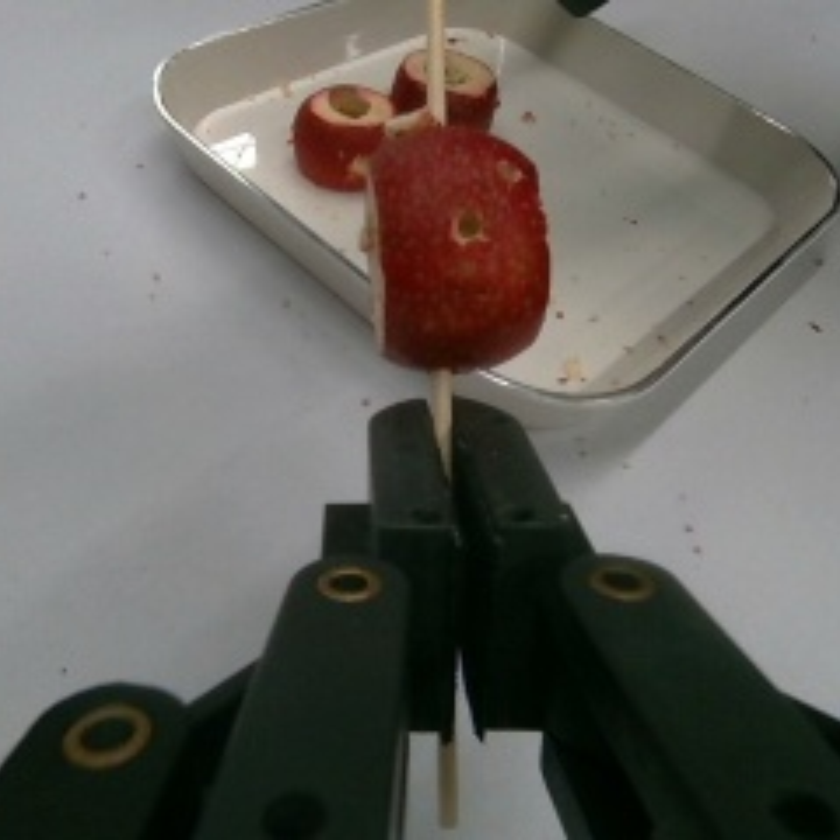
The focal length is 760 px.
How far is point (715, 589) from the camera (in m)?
0.15
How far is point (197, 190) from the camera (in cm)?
19.7
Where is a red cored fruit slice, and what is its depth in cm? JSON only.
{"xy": [344, 113], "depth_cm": 19.9}
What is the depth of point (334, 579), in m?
0.07
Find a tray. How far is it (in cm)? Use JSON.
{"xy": [687, 190], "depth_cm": 22.5}
